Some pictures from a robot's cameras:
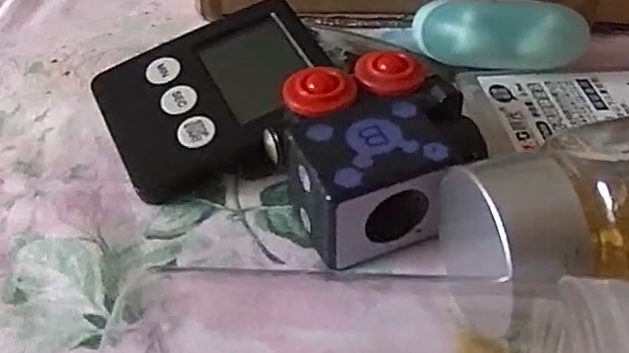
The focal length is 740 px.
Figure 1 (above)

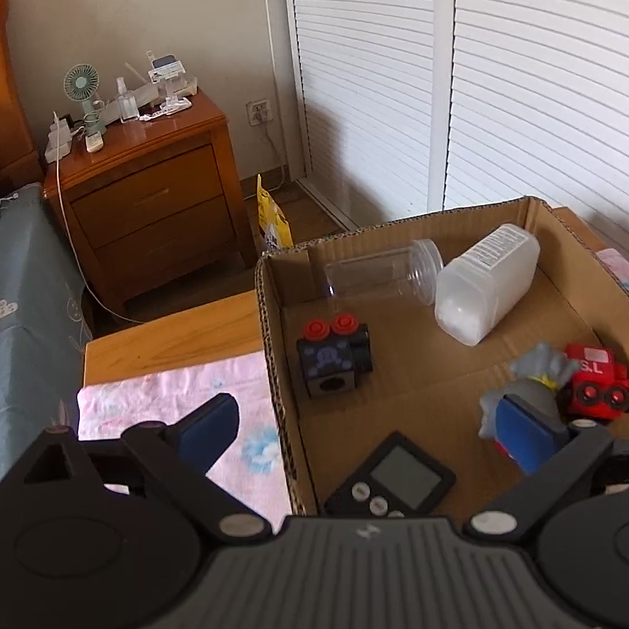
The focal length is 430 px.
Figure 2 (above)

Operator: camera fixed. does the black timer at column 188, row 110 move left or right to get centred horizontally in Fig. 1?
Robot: right
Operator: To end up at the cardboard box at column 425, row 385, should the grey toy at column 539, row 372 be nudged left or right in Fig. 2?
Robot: left
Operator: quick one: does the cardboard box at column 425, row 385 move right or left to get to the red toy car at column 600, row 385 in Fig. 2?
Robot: right
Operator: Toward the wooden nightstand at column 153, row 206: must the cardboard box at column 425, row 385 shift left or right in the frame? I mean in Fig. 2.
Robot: left
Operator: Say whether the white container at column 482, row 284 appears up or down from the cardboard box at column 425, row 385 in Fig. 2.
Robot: up
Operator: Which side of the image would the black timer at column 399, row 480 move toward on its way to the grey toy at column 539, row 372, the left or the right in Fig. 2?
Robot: right
